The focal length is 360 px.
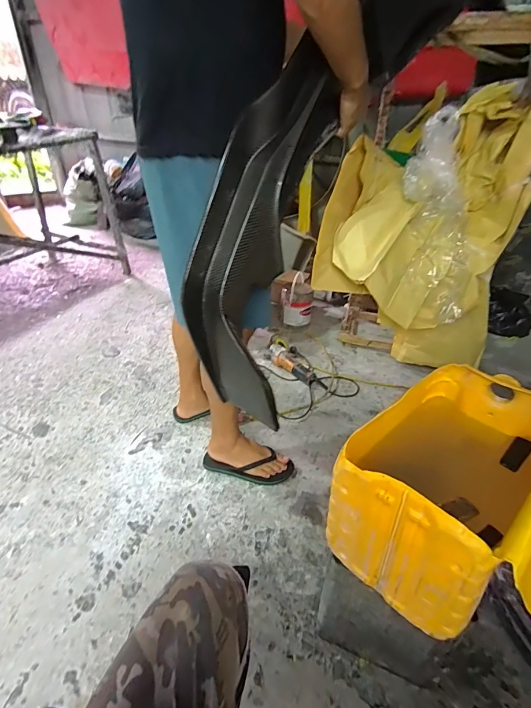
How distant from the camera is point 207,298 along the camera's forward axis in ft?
2.390

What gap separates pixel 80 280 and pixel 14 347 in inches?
32.50

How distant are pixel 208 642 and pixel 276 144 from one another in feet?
2.537

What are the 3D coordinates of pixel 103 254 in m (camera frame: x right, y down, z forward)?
(-1.089, -0.669, 2.426)

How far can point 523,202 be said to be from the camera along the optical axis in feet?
3.919

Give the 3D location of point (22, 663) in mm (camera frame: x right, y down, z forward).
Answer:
(-496, 632, 738)

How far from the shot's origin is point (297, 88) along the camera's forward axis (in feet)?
2.192

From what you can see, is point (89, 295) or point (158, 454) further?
point (89, 295)

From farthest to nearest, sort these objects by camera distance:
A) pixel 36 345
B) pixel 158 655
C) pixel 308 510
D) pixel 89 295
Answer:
pixel 89 295 → pixel 36 345 → pixel 308 510 → pixel 158 655

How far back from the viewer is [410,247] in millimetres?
1264

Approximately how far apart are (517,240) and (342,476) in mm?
2260

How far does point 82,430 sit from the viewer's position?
1280 millimetres

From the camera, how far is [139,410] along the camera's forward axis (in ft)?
4.467

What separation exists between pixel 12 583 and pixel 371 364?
144.6 centimetres

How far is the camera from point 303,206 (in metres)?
2.404

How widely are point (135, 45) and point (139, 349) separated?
1.266m

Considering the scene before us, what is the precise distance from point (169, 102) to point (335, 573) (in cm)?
88.8

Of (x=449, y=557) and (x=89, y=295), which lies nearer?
(x=449, y=557)

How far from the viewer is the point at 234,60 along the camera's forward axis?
24.35 inches

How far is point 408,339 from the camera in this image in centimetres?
157.0

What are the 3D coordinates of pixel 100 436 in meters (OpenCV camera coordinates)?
(-0.572, 0.287, 1.258)

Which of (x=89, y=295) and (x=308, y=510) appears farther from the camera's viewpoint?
(x=89, y=295)

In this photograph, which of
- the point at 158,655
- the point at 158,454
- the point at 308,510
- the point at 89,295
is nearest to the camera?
the point at 158,655
